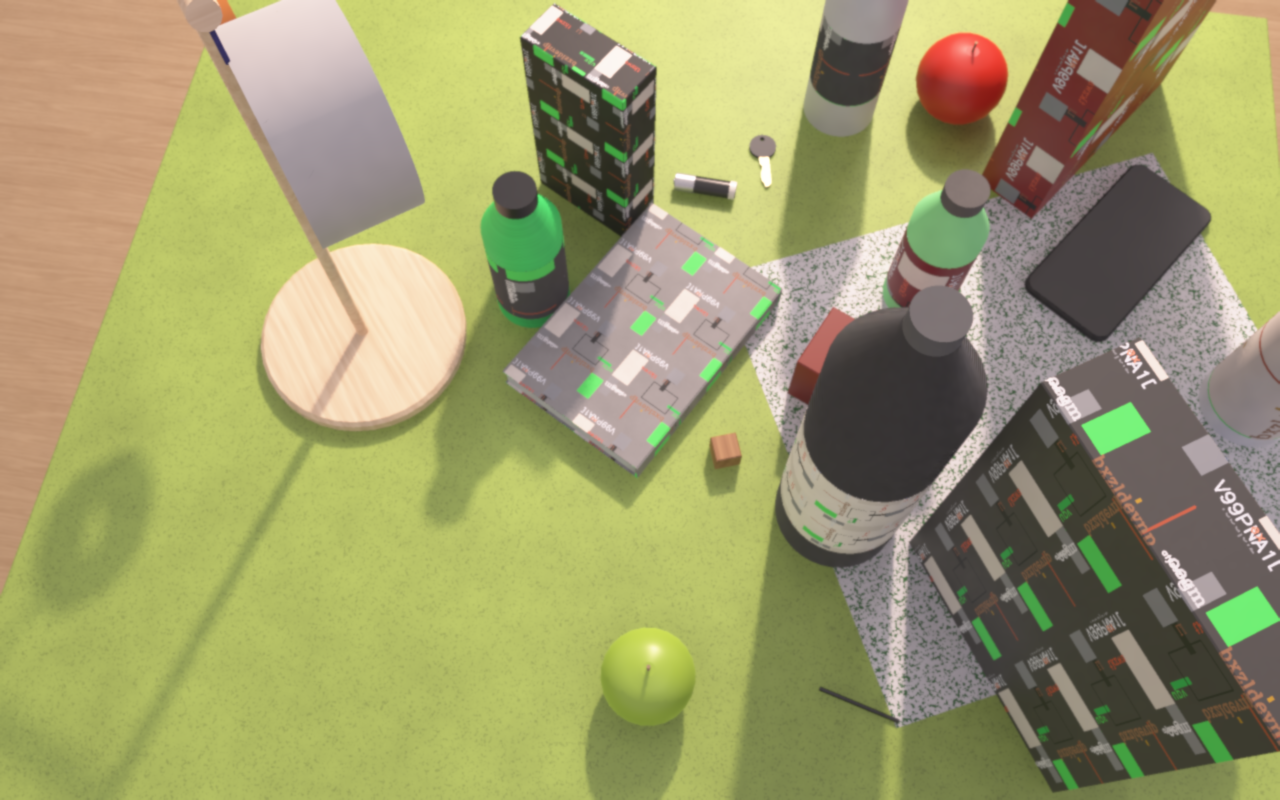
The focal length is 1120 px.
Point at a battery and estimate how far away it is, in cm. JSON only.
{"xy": [705, 185], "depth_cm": 90.7}
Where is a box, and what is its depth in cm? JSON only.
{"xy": [591, 118], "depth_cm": 78.4}
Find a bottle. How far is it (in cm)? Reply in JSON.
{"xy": [525, 251], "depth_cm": 77.2}
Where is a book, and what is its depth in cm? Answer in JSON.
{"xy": [643, 338], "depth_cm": 84.6}
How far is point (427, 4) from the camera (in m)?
0.996
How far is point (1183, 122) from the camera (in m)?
0.947
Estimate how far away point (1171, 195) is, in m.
0.910
